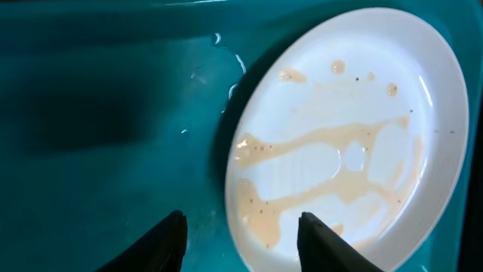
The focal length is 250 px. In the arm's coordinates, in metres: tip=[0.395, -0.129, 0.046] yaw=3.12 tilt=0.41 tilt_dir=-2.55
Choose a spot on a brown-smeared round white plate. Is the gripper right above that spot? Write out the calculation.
Brown-smeared round white plate: at (347, 151)
Spot straight below the gripper: (211, 175)
Error right in the picture ≈ 0.093 m
Error up in the picture ≈ 0.008 m
Picture right, in the arm's axes = (cos(yaw), sin(yaw)) = (cos(3.12), sin(3.12)) = (-1.000, 0.022)
Picture up, in the arm's axes = (-sin(yaw), cos(yaw)) = (-0.022, -1.000)
Move = error right × picture right + error up × picture up = 0.093 × (-1.000, 0.022) + 0.008 × (-0.022, -1.000) = (-0.093, -0.006) m
Target = tip + move = (0.395, -0.129) + (-0.093, -0.006) = (0.302, -0.135) m
Distance to move = √((-0.093)² + (-0.006)²) = 0.093 m
Lined up (within 0.02 m)? 0.093 ≥ 0.02, so no
